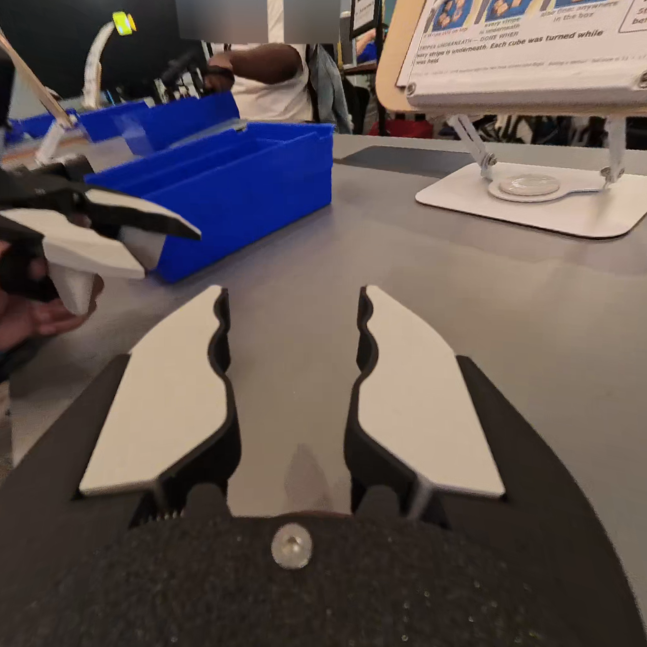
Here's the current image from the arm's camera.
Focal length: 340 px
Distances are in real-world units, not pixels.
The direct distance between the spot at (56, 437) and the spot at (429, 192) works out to 496 millimetres.
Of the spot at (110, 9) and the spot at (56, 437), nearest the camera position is the spot at (56, 437).
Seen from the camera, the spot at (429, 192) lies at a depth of 471 millimetres.
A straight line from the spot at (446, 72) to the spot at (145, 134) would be 782 millimetres long.
